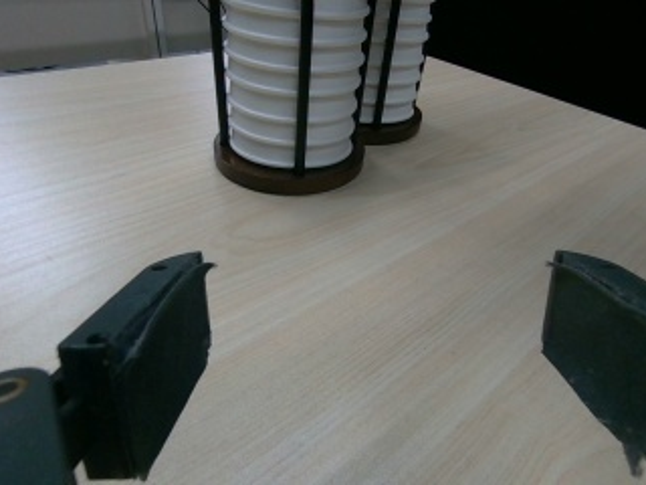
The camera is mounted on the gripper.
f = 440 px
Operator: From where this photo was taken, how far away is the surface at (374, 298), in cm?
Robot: About 21.4 cm
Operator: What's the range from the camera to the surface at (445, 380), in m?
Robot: About 0.178 m
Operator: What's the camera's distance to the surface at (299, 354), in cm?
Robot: About 18.4 cm
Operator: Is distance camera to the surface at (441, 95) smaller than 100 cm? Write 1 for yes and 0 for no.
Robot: 1
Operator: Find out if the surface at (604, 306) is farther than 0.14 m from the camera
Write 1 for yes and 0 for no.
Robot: 0
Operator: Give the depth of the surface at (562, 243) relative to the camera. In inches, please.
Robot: About 10.2 in
